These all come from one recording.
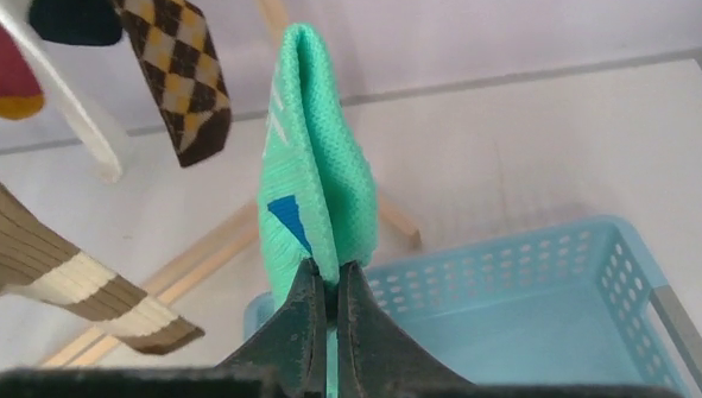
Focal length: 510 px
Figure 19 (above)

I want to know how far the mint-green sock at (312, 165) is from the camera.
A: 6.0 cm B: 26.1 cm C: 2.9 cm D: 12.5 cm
D: 12.5 cm
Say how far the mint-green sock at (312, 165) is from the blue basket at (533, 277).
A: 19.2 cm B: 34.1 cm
B: 34.1 cm
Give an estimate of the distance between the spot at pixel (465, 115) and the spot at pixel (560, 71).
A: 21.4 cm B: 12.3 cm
B: 12.3 cm
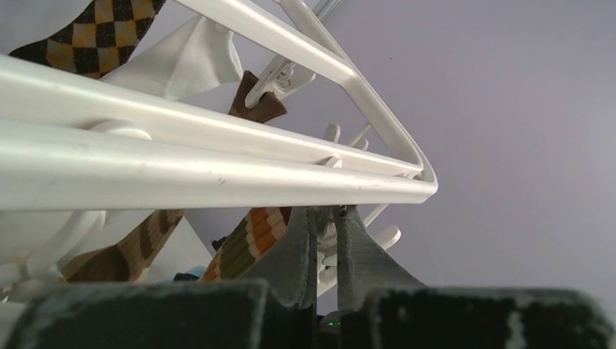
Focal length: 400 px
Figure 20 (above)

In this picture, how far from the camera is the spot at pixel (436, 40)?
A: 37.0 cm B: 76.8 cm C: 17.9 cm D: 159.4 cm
B: 76.8 cm
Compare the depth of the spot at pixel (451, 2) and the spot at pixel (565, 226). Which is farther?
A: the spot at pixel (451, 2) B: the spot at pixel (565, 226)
A: the spot at pixel (451, 2)
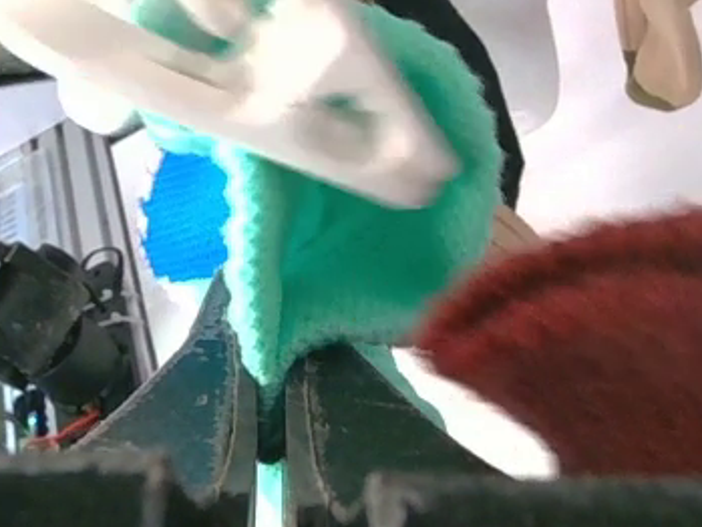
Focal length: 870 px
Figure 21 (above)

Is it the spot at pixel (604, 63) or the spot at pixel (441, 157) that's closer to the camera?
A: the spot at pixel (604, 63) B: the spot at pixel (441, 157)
B: the spot at pixel (441, 157)
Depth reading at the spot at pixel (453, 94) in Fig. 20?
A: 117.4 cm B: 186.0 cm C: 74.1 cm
C: 74.1 cm
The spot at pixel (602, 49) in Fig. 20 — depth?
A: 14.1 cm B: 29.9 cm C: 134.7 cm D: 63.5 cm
D: 63.5 cm
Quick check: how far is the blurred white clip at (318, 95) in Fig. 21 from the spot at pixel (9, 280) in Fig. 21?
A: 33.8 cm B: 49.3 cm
B: 49.3 cm
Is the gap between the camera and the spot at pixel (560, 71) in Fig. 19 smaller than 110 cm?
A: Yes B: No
A: Yes
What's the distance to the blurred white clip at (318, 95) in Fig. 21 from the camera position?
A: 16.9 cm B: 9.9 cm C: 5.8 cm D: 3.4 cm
B: 9.9 cm
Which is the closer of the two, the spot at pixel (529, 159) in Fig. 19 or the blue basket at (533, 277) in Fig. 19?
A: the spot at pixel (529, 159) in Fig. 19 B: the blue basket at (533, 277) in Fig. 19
B: the blue basket at (533, 277) in Fig. 19
